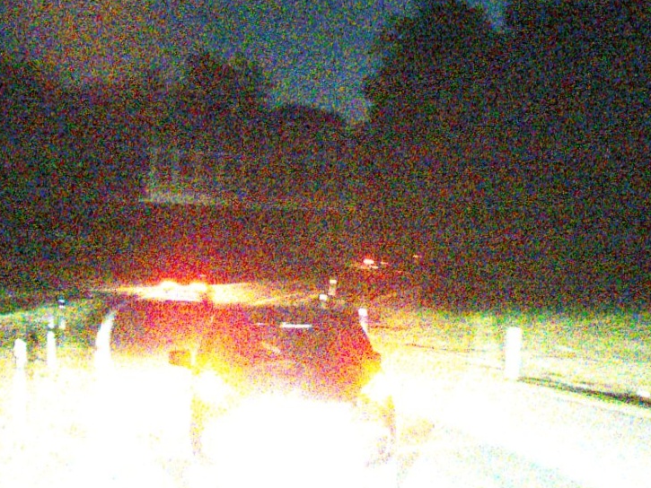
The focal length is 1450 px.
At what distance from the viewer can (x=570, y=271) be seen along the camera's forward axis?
50908 millimetres

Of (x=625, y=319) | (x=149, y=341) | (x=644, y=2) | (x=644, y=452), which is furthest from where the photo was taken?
(x=644, y=2)

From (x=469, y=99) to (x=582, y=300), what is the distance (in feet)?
27.8

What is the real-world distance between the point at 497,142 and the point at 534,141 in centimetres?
164

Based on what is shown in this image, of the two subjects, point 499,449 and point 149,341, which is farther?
point 149,341

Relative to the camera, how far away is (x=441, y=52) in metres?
60.8

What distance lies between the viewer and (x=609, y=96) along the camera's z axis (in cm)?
4658

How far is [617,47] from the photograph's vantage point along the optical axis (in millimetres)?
47835

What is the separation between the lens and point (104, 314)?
5107cm

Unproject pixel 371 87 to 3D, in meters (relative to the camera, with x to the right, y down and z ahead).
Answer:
(2.30, -7.42, 72.59)

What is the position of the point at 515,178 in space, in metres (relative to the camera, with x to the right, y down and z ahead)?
(6.29, -2.05, 47.68)

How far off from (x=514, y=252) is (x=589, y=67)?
7.38 m

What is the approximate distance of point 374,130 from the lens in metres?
69.0

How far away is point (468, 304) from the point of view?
180ft

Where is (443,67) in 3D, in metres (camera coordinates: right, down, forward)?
(4.99, -7.08, 61.38)

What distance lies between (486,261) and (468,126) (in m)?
4.59

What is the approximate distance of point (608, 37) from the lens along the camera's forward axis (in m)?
56.5

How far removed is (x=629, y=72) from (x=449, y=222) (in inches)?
317

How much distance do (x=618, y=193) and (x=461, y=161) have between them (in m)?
8.04

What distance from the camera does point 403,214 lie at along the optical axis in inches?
2261

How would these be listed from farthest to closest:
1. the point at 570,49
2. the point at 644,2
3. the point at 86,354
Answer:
the point at 644,2 → the point at 570,49 → the point at 86,354

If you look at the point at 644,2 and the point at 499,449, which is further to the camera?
the point at 644,2

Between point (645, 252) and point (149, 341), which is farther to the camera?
point (645, 252)
